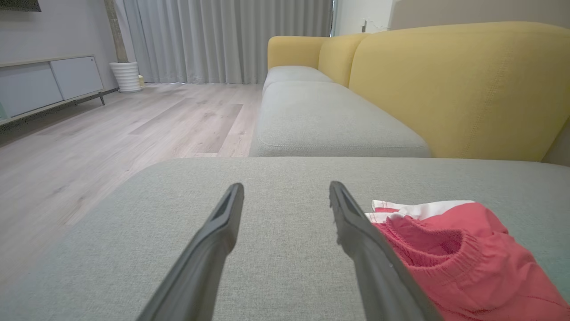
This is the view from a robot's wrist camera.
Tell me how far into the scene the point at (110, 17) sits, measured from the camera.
251.1 centimeters or so.

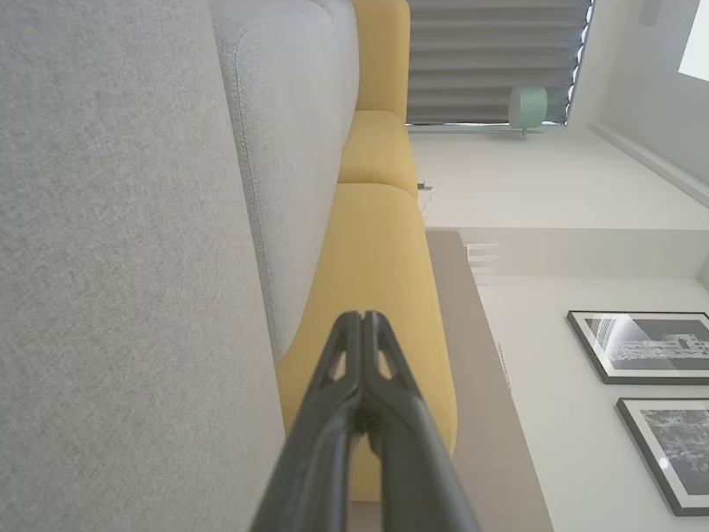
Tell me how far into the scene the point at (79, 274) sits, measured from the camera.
17.5 centimeters or so.

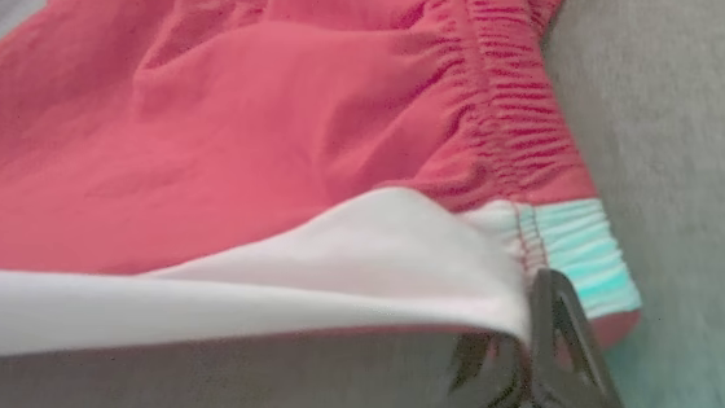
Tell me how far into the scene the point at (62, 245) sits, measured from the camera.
18.6 centimeters or so.

